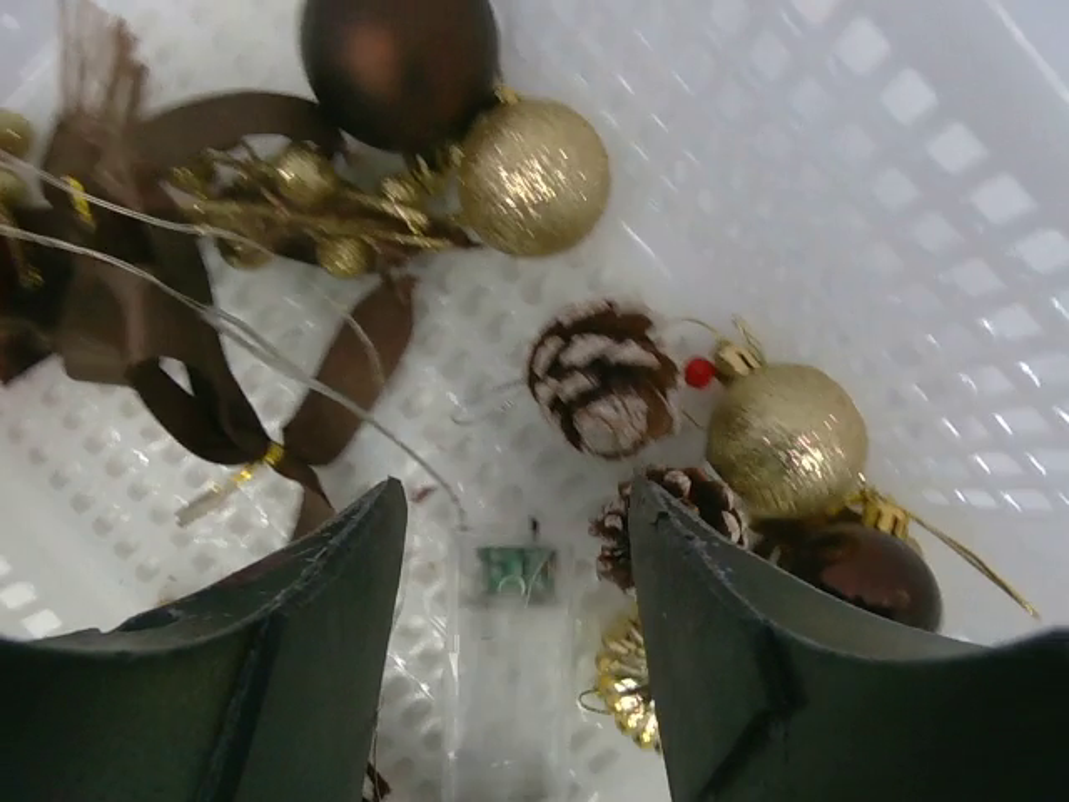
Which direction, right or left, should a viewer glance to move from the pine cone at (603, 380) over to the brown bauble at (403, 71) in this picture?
left
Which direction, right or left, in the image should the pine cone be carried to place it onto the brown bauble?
left
